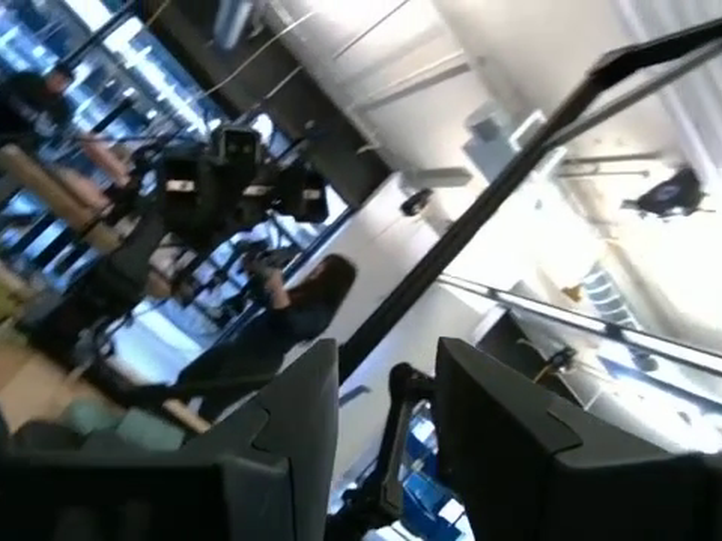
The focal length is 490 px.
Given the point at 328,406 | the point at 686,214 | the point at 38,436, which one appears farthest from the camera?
the point at 686,214

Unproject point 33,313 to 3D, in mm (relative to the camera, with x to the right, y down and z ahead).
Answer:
(-459, 60, 663)

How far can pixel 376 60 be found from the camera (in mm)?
3626

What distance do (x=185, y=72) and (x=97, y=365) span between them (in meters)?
3.961

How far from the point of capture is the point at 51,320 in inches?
26.25

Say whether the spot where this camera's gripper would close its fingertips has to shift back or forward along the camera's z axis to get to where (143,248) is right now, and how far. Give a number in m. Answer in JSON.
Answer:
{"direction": "forward", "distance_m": 0.607}

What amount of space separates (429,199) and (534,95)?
1.615 meters

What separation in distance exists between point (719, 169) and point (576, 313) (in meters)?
1.523

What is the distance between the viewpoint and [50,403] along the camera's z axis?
568mm

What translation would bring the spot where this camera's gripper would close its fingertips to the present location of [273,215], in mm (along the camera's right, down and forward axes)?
(-107, -82, 441)

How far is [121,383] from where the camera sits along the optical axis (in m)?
0.724

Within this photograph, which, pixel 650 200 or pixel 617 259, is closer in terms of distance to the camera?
pixel 650 200

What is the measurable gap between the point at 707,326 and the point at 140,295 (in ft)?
9.980

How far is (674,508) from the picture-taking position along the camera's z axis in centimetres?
4.1

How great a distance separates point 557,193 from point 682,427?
6.255 ft

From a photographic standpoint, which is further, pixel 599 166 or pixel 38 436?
pixel 599 166

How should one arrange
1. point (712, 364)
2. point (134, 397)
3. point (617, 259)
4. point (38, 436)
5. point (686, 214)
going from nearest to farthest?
point (38, 436)
point (134, 397)
point (686, 214)
point (712, 364)
point (617, 259)

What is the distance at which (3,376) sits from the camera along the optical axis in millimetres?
538

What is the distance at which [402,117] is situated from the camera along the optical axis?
12.767ft

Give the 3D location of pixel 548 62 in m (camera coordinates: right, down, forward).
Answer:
(0.939, -1.047, 2.472)

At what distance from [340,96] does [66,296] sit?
394.2 centimetres

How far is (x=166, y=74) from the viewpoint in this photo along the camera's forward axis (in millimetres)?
4002

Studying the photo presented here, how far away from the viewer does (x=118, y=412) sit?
693mm

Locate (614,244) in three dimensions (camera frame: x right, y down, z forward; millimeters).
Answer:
(1550, -161, 3019)

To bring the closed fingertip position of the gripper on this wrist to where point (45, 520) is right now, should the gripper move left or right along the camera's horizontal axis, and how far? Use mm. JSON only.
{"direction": "left", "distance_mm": 29}

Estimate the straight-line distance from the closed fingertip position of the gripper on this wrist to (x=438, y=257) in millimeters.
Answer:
730
